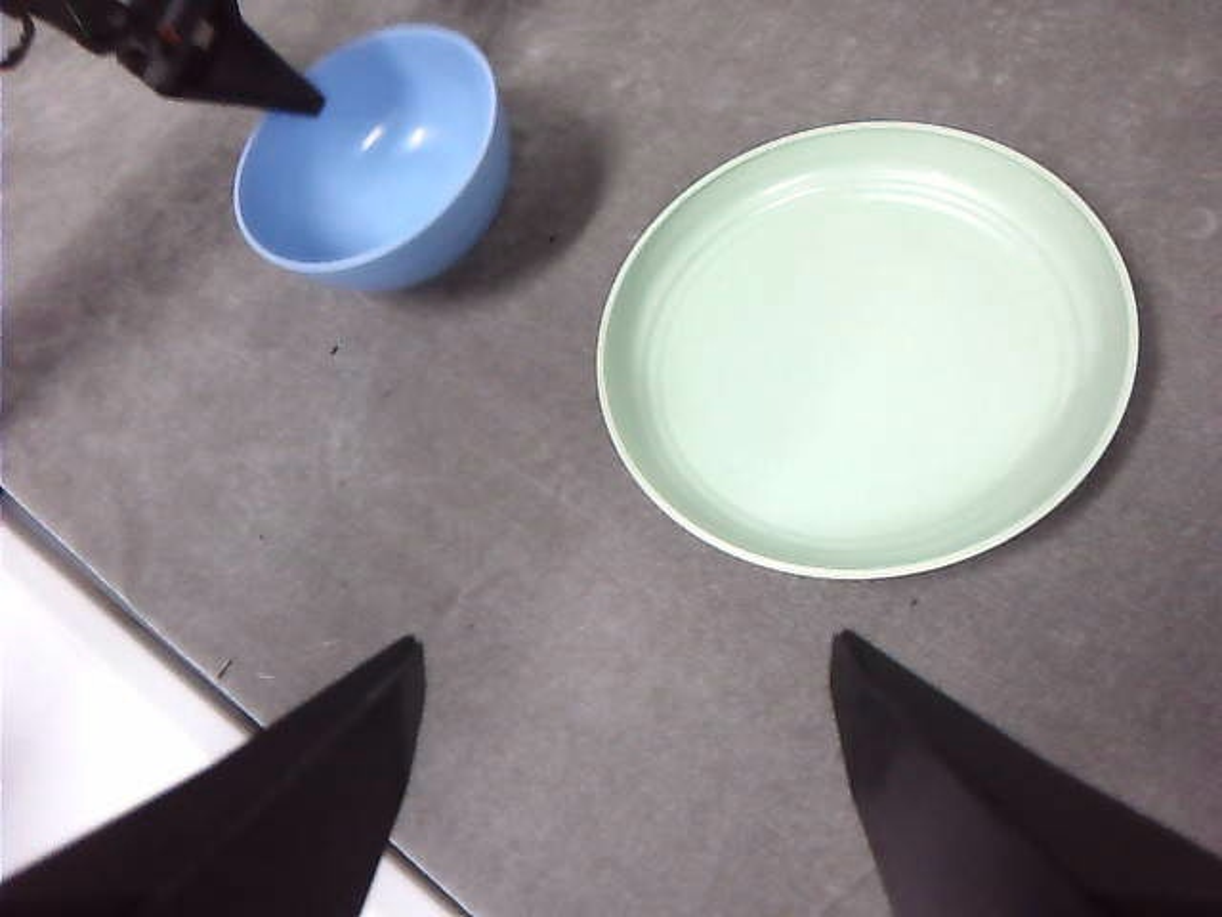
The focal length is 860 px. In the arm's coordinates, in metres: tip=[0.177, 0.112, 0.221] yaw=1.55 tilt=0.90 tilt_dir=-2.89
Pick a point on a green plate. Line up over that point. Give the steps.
Green plate: pixel (869, 344)
Spot straight below the gripper: (805, 807)
Offset right in the image ≈ 0.042 m
Offset up in the image ≈ 0.173 m
Image right, in the arm's axes = (cos(yaw), sin(yaw)) = (cos(1.55), sin(1.55)) = (0.021, 1.000)
Image up, in the arm's axes = (-sin(yaw), cos(yaw)) = (-1.000, 0.021)
Move = offset right * image right + offset up * image up = 0.042 * (0.021, 1.000) + 0.173 * (-1.000, 0.021) = (-0.172, 0.046) m
New position = tip + move = (0.177, 0.112) + (-0.172, 0.046) = (0.005, 0.158) m
Length of the move = sqrt((-0.172)^2 + 0.046^2) = 0.178 m
Lined up already (within 0.02 m)? 0.178 >= 0.02, so no
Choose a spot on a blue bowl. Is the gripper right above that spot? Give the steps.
Blue bowl: pixel (373, 161)
Spot straight below the gripper: (805, 807)
Offset right in the image ≈ -0.197 m
Offset up in the image ≈ 0.321 m
Image right, in the arm's axes = (cos(yaw), sin(yaw)) = (cos(1.55), sin(1.55)) = (0.021, 1.000)
Image up, in the arm's axes = (-sin(yaw), cos(yaw)) = (-1.000, 0.021)
Move = offset right * image right + offset up * image up = -0.197 * (0.021, 1.000) + 0.321 * (-1.000, 0.021) = (-0.325, -0.190) m
New position = tip + move = (0.177, 0.112) + (-0.325, -0.190) = (-0.148, -0.078) m
Length of the move = sqrt((-0.325)^2 + (-0.190)^2) = 0.376 m
Lined up (within 0.02 m)? 0.376 >= 0.02, so no
